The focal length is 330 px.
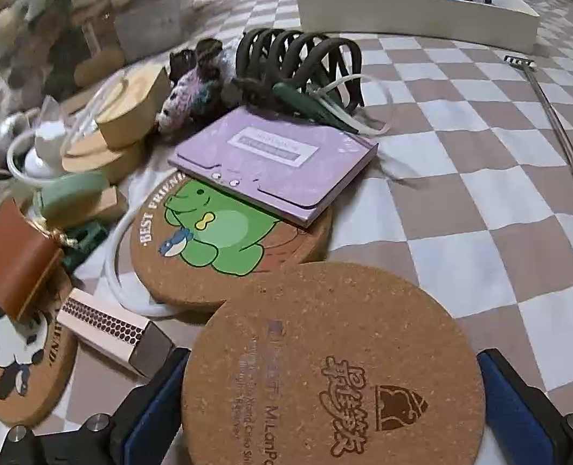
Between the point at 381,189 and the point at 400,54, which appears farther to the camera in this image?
the point at 400,54

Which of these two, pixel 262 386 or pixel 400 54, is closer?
pixel 262 386

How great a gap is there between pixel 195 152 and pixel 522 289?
16.9cm

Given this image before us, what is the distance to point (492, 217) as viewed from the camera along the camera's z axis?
0.432 feet

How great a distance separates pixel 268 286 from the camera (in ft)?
0.35

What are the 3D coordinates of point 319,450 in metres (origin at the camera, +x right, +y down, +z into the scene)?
(0.007, 0.058, 0.075)

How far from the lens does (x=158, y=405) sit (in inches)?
3.13

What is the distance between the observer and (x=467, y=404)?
7.7cm

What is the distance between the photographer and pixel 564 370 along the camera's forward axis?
8.1 cm

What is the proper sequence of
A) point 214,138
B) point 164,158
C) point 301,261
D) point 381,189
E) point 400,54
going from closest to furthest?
point 301,261, point 381,189, point 214,138, point 164,158, point 400,54

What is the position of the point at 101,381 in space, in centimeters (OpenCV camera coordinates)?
(-8.3, 6.1, 11.8)

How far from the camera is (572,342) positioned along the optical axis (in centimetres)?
8.6

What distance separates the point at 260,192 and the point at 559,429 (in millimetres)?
137

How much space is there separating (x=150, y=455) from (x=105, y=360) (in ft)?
0.23

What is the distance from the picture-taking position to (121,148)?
203mm

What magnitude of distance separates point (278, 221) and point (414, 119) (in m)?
0.12

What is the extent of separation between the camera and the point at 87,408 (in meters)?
0.11

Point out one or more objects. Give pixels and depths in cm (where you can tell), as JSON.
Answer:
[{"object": "round cork coaster", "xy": [335, 398], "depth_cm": 8.4}, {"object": "matchbox", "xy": [114, 326], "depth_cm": 11.2}, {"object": "white open box", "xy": [416, 19], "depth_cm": 27.9}, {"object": "frog coaster", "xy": [216, 231], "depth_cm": 14.2}, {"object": "purple notebook", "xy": [276, 161], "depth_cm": 15.3}, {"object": "panda coaster", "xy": [28, 366]}]
